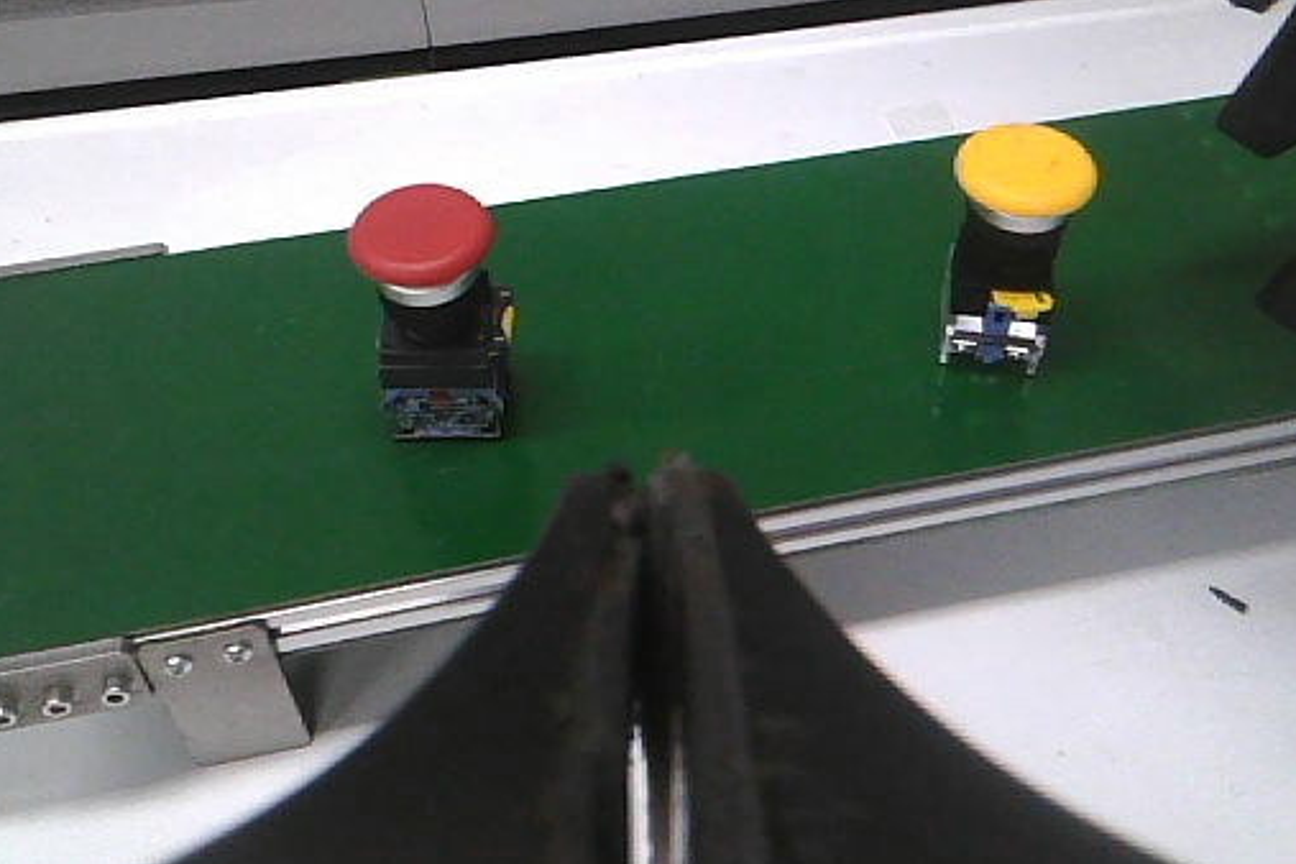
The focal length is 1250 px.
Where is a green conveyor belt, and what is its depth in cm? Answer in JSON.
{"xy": [144, 440], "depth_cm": 37.5}
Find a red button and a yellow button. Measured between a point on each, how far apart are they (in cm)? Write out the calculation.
Red button: pixel (423, 233), depth ≈ 32.6 cm
Yellow button: pixel (1013, 169), depth ≈ 34.8 cm
Offset in the image plane ≈ 16.1 cm
Depth offset = 34.8 - 32.6 = 2.2 cm
Total distance = √(offset in the image plane² + depth offset²) = √(16.1² + 2.2²) = 16.2 cm
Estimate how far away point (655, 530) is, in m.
0.110
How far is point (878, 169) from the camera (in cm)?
45.7
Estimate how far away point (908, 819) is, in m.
0.065
